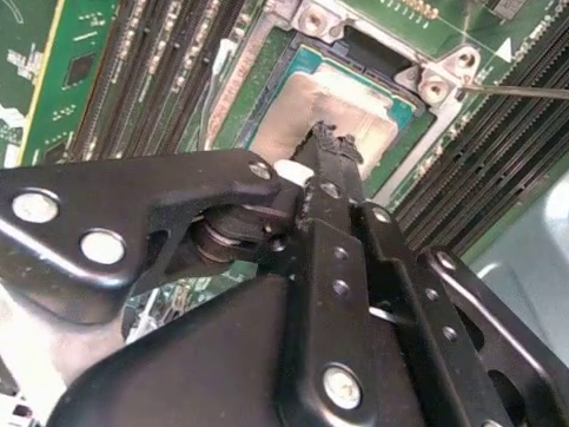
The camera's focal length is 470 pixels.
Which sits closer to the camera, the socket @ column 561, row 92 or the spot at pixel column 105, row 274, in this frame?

the spot at pixel column 105, row 274

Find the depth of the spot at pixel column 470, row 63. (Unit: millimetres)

151 mm

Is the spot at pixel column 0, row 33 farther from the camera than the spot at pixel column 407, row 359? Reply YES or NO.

YES

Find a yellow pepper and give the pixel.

not in this picture

